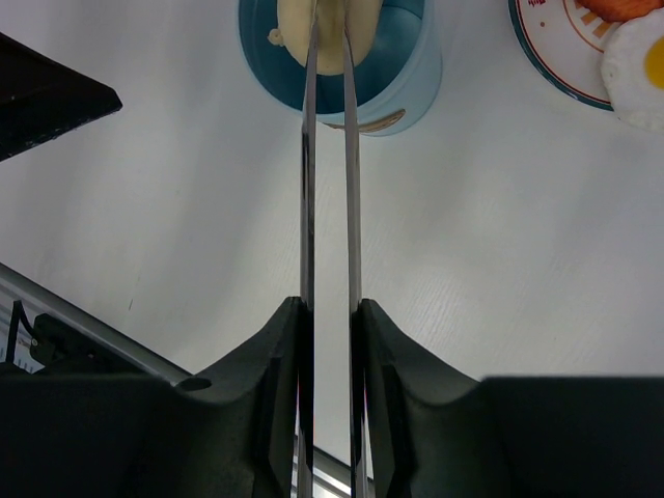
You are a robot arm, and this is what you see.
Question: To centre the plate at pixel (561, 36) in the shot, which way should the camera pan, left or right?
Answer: Right.

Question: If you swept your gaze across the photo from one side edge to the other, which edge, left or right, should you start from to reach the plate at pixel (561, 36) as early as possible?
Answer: Right.

